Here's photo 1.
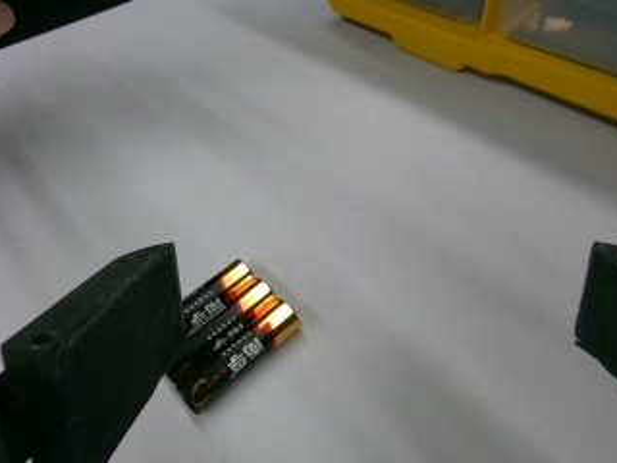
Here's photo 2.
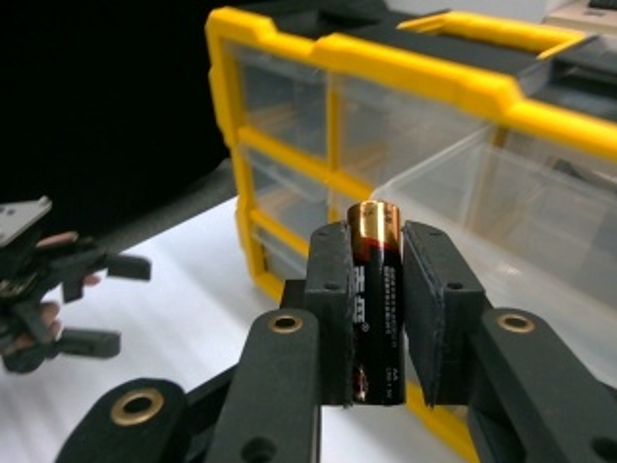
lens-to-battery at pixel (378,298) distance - 3.8 inches
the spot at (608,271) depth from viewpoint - 6.9 inches
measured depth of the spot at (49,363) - 18.3 inches
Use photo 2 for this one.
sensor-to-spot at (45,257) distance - 15.0 inches
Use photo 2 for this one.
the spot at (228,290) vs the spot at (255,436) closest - The spot at (255,436)
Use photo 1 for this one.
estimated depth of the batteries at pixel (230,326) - 6.6 inches
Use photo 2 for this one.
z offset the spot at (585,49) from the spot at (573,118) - 2.6 inches
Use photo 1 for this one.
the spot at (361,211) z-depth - 8.0 inches
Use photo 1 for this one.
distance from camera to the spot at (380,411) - 5.7 inches
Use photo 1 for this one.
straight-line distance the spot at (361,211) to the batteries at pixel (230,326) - 3.2 inches
